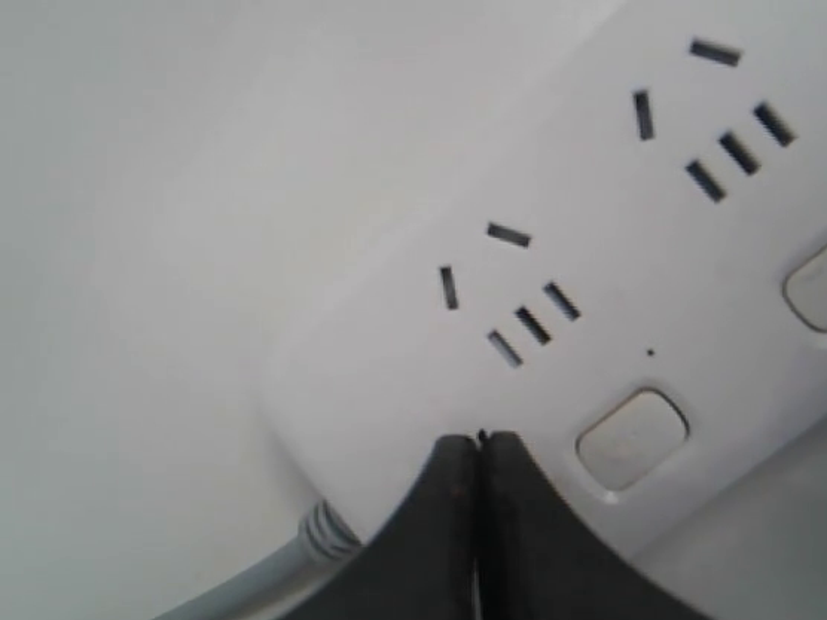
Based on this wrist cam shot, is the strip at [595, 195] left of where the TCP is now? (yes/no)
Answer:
No.
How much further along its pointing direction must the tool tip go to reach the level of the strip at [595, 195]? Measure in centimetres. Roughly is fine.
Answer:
~1 cm.
